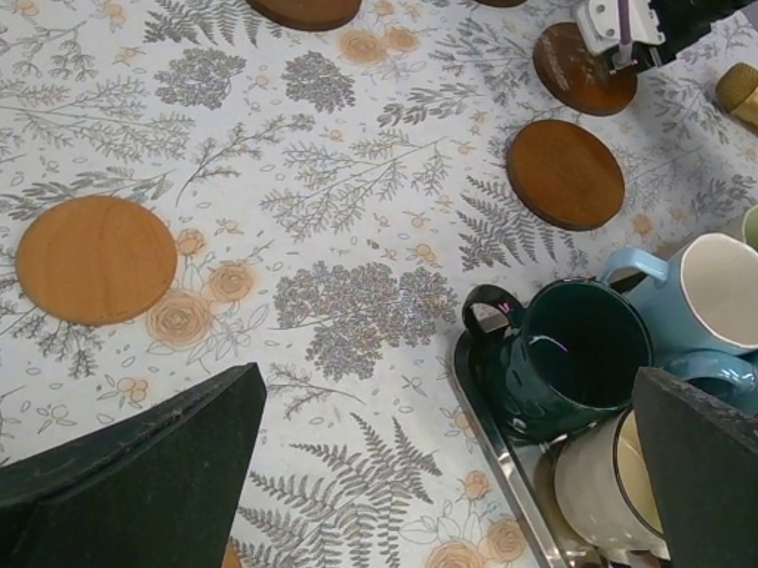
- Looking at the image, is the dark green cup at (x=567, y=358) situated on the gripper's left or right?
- right
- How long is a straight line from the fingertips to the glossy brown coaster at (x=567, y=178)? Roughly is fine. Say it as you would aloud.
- forty-three centimetres
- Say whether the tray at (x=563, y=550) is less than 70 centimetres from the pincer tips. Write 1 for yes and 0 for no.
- 1
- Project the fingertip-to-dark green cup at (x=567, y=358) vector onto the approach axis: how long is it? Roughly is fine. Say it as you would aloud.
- nineteen centimetres
